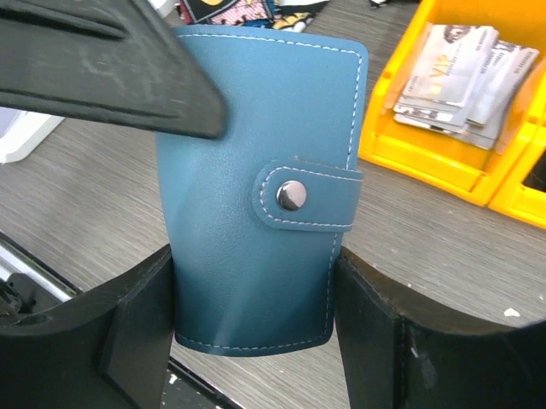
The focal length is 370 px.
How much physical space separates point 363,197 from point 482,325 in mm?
301

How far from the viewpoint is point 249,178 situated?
0.366 feet

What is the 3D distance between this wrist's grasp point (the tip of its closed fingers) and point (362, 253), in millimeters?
223

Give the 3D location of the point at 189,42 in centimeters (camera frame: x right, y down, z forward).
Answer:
(-2.5, -4.8, 10.9)

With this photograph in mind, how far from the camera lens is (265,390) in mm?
335

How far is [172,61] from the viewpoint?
0.332 feet

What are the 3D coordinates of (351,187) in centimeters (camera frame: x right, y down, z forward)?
(2.5, -0.6, 12.1)

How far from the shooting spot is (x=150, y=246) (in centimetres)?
39.7

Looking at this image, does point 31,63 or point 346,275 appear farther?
point 346,275

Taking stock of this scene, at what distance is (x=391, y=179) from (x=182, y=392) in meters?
0.29

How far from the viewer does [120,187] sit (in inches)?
16.67

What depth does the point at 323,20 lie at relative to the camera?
1.400 feet

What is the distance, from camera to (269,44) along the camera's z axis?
0.369 ft

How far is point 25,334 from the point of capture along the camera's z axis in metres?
0.05

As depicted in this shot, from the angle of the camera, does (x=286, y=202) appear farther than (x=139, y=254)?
No

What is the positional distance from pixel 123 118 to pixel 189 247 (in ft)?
0.14

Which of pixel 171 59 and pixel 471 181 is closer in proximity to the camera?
pixel 171 59

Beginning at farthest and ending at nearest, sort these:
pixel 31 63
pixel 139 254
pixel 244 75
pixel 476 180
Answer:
pixel 139 254
pixel 476 180
pixel 244 75
pixel 31 63

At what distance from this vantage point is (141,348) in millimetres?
95

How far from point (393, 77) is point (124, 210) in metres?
0.31

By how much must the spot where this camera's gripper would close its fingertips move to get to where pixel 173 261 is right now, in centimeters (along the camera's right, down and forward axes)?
(-2.6, -0.1, -2.4)

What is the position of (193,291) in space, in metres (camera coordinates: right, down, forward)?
(-0.026, 0.028, 0.118)

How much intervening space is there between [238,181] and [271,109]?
0.079 ft

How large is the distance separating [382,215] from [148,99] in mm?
293

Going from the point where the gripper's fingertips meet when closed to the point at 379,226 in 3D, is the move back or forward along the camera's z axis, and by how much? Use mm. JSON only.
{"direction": "forward", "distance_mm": 204}

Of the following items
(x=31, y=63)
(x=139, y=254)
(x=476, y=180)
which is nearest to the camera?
(x=31, y=63)

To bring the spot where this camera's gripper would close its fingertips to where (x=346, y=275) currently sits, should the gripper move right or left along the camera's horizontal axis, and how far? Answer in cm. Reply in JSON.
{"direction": "right", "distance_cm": 3.1}
